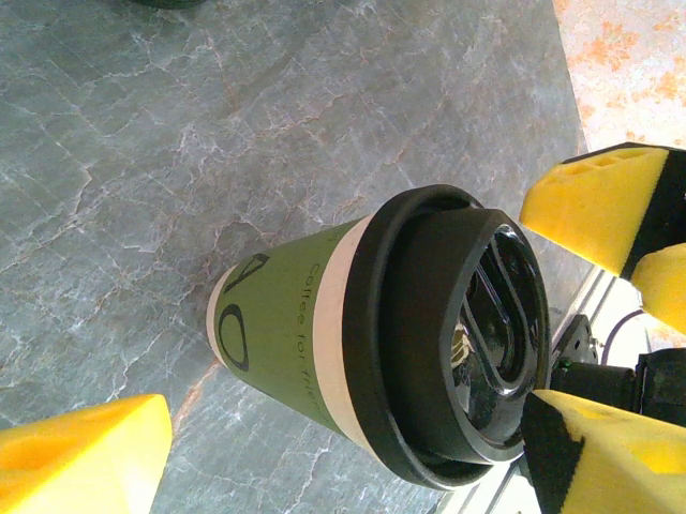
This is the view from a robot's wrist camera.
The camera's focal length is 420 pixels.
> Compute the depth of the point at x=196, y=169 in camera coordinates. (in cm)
19.6
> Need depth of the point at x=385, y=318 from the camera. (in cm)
10.1
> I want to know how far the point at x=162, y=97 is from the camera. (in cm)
18.8
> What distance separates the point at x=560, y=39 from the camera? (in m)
0.508
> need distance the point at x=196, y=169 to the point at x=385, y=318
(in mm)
134
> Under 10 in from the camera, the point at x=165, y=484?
Yes.
